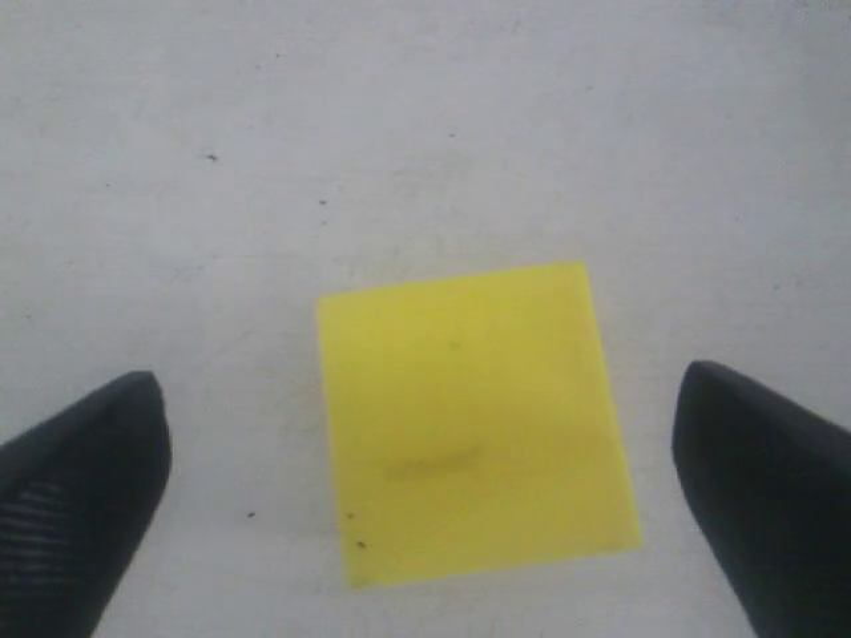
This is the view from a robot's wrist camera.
1. What planar nudge makes the fingers point straight at the yellow cube (inches)? Positive means right and down.
[0.5, 0.5]
2. Estimate how far from the lens the yellow cube is. Use inches.
5.4
